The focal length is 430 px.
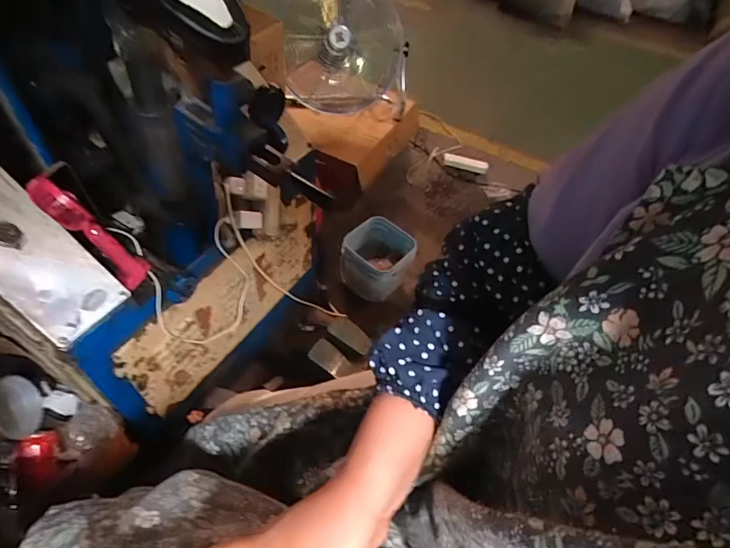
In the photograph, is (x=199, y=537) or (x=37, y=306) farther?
(x=37, y=306)

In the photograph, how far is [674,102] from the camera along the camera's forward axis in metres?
0.22

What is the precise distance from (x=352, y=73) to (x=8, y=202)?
137.9 centimetres

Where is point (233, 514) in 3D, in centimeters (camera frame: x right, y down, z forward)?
(-12.7, 23.1, 41.2)

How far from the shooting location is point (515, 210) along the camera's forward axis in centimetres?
34.6

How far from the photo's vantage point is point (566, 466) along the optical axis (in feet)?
0.72

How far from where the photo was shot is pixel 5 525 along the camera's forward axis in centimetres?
57.9

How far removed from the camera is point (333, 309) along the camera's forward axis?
1.46m

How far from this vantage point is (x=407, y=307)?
158.4cm

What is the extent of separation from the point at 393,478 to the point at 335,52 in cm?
158.2

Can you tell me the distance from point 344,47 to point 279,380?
117.7 cm

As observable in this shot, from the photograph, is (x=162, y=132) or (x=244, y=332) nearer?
(x=162, y=132)

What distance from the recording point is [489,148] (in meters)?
2.23

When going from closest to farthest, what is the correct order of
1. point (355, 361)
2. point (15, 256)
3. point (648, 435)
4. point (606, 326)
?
point (648, 435) → point (606, 326) → point (15, 256) → point (355, 361)

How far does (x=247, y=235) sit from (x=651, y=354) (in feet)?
2.62

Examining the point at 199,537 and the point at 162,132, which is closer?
the point at 199,537

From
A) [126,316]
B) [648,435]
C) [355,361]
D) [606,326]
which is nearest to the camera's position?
[648,435]

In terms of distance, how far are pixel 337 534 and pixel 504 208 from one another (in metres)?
0.27

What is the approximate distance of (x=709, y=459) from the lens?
0.524 feet

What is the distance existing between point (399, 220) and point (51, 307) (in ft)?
4.57

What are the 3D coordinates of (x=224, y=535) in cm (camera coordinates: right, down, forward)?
(-12.3, 22.8, 37.4)

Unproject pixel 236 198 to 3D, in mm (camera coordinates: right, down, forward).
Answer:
(-259, -151, 860)

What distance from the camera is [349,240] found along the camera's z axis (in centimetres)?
151.6
